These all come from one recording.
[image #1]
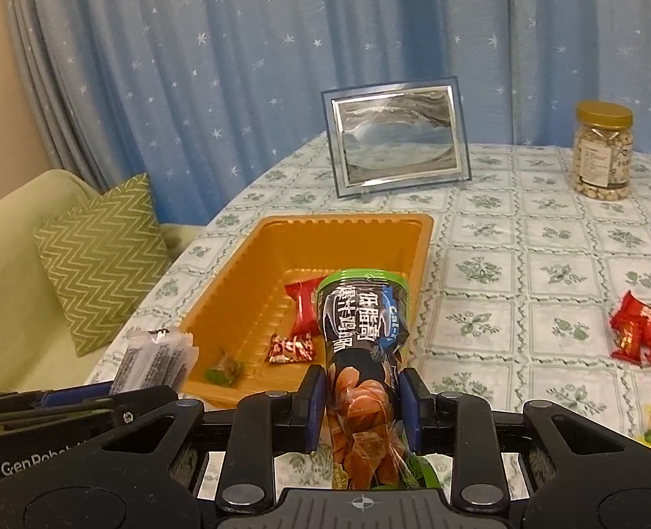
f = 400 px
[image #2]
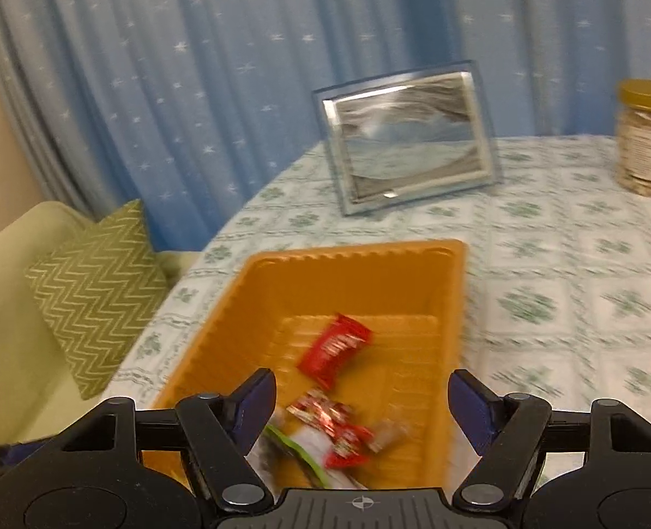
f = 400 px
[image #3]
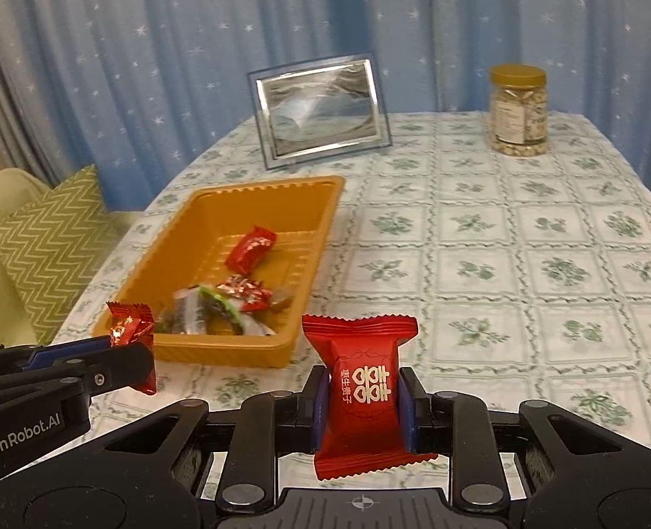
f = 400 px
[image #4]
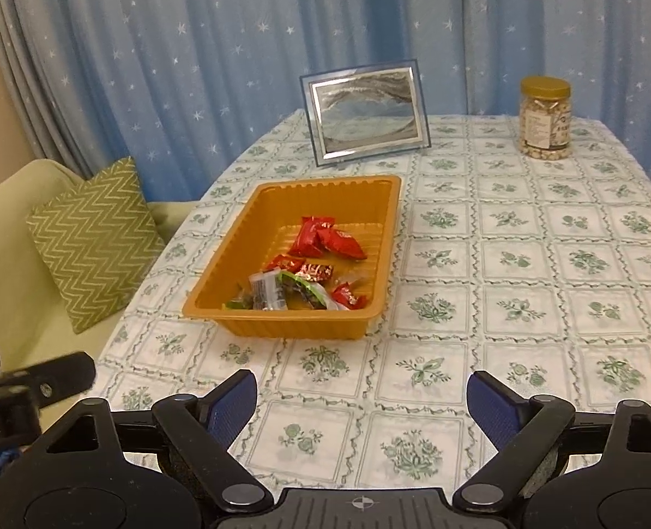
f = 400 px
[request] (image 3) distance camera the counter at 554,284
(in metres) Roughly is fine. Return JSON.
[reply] {"value_m": 0.36}
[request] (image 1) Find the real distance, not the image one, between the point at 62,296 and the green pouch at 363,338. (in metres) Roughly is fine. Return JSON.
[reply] {"value_m": 1.08}
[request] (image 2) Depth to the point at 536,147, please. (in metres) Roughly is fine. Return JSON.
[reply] {"value_m": 0.59}
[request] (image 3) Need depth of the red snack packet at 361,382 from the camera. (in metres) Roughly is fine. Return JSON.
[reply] {"value_m": 0.13}
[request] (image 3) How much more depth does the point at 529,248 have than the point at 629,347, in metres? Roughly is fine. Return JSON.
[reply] {"value_m": 0.13}
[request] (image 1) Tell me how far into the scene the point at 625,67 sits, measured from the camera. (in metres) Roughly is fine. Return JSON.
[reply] {"value_m": 0.57}
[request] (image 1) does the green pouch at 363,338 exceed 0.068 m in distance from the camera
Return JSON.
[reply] {"value": true}
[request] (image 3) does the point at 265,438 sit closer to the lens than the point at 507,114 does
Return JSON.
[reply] {"value": true}
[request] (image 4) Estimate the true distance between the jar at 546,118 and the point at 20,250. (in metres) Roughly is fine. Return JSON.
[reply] {"value_m": 1.38}
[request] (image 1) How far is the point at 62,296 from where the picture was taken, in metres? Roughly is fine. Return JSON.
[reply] {"value_m": 0.94}
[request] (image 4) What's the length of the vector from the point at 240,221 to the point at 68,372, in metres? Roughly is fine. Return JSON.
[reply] {"value_m": 0.39}
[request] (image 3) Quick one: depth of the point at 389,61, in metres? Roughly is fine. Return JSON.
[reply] {"value_m": 0.77}
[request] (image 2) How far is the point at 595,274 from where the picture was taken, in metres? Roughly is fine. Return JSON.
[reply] {"value_m": 0.32}
